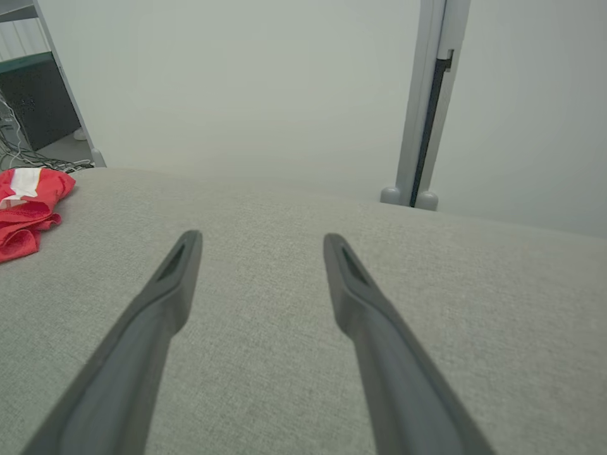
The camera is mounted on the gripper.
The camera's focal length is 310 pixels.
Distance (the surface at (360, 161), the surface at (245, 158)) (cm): 29.2
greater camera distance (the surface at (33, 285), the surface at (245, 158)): surface at (245, 158)
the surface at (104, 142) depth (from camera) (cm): 96.1
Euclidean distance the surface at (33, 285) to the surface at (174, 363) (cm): 19.4
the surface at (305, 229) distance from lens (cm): 34.7
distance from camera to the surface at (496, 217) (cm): 64.0
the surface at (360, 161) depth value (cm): 67.5
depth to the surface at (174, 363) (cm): 21.2
